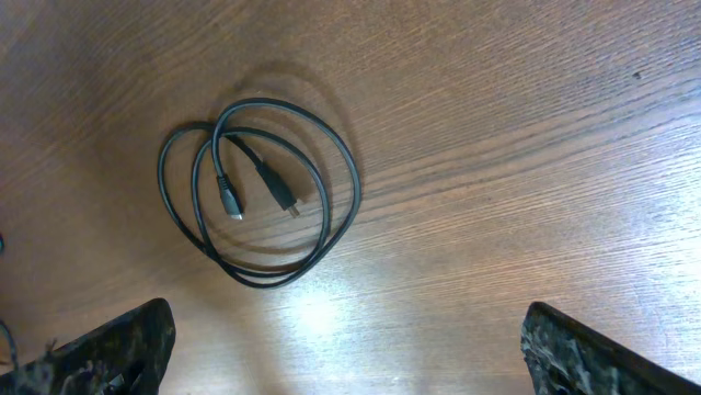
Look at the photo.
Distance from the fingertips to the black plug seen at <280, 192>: 20 centimetres.
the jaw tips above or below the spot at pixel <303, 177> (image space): Below.
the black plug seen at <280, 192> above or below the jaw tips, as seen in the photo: Above.
